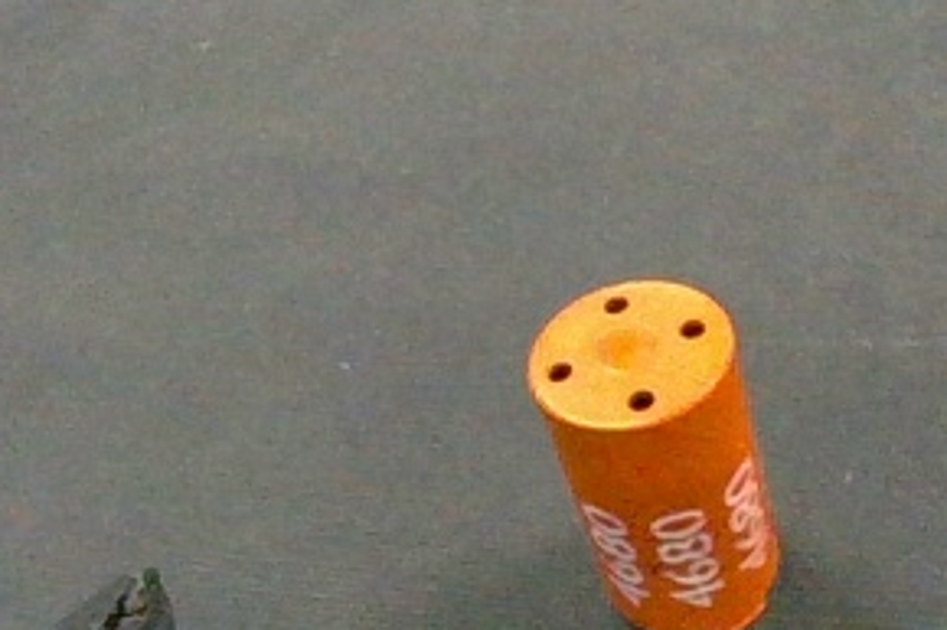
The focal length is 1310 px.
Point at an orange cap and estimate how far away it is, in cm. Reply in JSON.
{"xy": [638, 373], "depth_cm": 27.5}
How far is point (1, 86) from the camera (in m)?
0.651
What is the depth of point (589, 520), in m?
0.290
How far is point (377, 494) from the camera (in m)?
0.377
